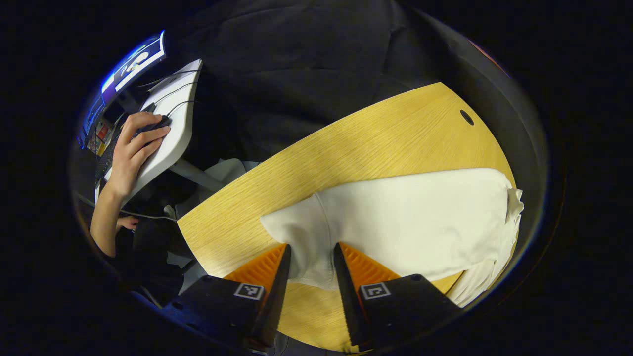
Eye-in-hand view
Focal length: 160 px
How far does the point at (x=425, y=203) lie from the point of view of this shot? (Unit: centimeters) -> 15.6 cm
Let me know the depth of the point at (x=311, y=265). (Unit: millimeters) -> 134 mm
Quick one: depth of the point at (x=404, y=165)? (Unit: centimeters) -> 16.9 cm
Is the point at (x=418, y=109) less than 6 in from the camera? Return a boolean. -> false
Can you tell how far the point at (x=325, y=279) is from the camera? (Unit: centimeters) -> 12.9 cm
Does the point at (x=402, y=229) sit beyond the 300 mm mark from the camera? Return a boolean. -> false
